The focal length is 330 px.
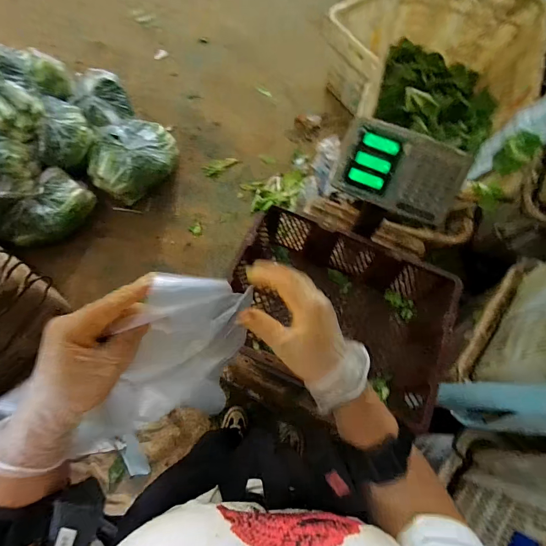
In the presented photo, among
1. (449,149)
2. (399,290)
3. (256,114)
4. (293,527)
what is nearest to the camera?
(293,527)

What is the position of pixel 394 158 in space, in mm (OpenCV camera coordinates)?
(237, -224, 649)

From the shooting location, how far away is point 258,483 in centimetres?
37.1

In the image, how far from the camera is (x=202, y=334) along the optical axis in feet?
1.11

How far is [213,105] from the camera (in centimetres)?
177.0

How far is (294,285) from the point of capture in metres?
0.32

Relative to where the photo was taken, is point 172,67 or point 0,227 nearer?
point 0,227

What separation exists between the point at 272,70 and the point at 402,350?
1.69 meters

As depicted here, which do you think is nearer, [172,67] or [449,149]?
[449,149]

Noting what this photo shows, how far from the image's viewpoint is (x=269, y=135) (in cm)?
170.8

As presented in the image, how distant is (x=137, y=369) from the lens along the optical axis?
307 millimetres

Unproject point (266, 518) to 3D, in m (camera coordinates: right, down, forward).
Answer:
(-0.005, 0.181, 0.244)

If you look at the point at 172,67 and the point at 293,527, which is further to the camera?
the point at 172,67

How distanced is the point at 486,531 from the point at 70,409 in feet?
2.42

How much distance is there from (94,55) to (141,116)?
1.512 feet

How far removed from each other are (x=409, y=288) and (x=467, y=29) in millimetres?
1106

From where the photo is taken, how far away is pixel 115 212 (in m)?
1.47

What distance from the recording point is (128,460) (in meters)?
1.15

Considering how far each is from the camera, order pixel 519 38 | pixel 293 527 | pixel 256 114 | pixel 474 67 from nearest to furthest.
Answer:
pixel 293 527
pixel 519 38
pixel 474 67
pixel 256 114

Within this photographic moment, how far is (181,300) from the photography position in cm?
32.9

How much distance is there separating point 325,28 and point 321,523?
6.327 ft

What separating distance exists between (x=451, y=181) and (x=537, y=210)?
62.6cm

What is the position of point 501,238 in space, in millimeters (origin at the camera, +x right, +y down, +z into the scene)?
(836, -126, 1214)
